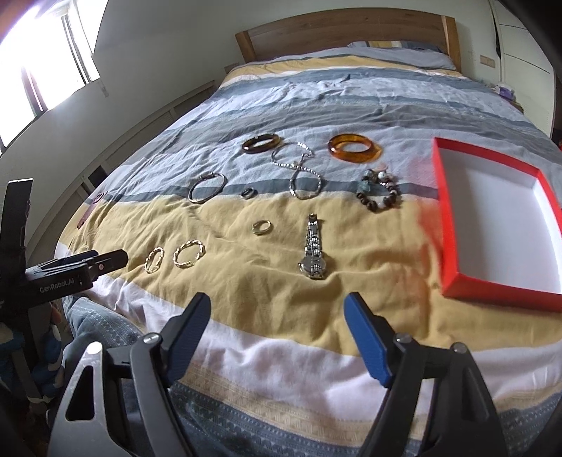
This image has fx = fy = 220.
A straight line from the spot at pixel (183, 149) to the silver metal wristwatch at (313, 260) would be 49 centimeters long.
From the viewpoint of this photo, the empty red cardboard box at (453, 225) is 13 centimeters away.
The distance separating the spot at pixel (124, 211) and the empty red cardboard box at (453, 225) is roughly 55 centimeters.
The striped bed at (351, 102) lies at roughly 45 centimeters from the camera.
